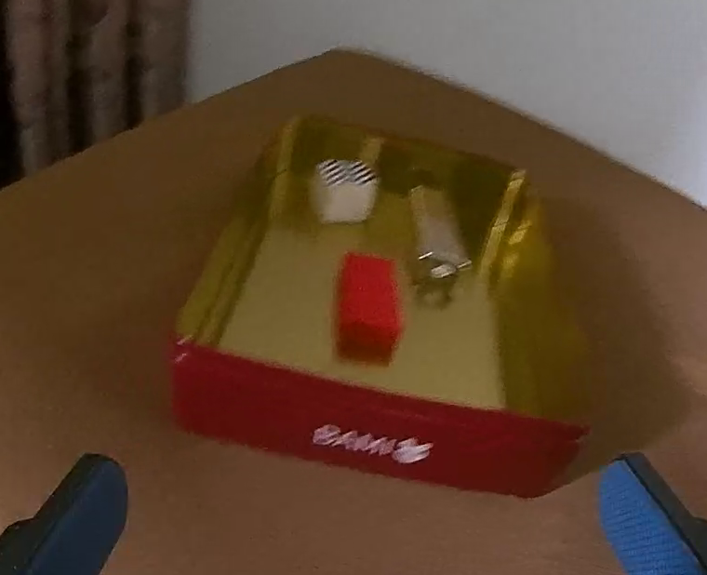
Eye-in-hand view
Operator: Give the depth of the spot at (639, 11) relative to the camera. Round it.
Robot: 50 cm
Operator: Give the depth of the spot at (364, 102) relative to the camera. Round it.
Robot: 55 cm
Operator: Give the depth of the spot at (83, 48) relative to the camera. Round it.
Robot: 69 cm
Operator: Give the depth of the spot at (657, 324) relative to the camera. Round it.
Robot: 37 cm
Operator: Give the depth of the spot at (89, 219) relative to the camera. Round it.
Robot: 34 cm
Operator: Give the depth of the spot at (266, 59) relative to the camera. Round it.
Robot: 76 cm
